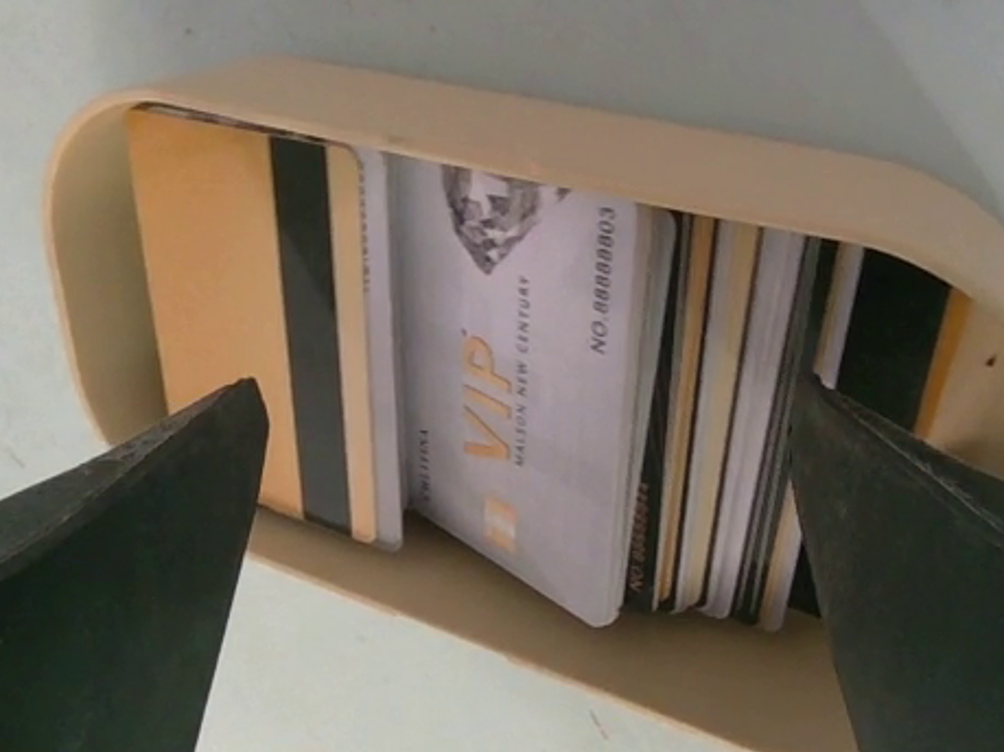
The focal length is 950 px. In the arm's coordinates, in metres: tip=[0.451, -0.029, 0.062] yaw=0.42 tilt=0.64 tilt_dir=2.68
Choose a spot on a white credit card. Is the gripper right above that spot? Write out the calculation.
White credit card: pixel (521, 256)
Spot straight below the gripper: (556, 373)
Error right in the image ≈ -0.007 m
Error up in the image ≈ 0.018 m
Image right, in the arm's axes = (cos(yaw), sin(yaw)) = (cos(0.42), sin(0.42)) = (0.913, 0.408)
Image up, in the arm's axes = (-sin(yaw), cos(yaw)) = (-0.408, 0.913)
Move = error right × image right + error up × image up = -0.007 × (0.913, 0.408) + 0.018 × (-0.408, 0.913) = (-0.014, 0.014) m
New position = tip + move = (0.451, -0.029) + (-0.014, 0.014) = (0.437, -0.015) m
Distance to move = √((-0.014)² + 0.014²) = 0.01980 m
Lined up (within 0.02 m)? 0.01980 < 0.02, so yes
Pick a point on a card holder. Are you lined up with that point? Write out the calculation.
Card holder: pixel (733, 683)
Spot straight below the gripper: (556, 373)
Error right in the image ≈ 0.035 m
Error up in the image ≈ -0.058 m
Image right, in the arm's axes = (cos(yaw), sin(yaw)) = (cos(0.42), sin(0.42)) = (0.913, 0.408)
Image up, in the arm's axes = (-sin(yaw), cos(yaw)) = (-0.408, 0.913)
Move = error right × image right + error up × image up = 0.035 × (0.913, 0.408) + (-0.058) × (-0.408, 0.913) = (0.056, -0.039) m
New position = tip + move = (0.451, -0.029) + (0.056, -0.039) = (0.507, -0.068) m
Distance to move = √(0.056² + (-0.039)²) = 0.068 m
Lined up (within 0.02 m)? 0.068 ≥ 0.02, so no
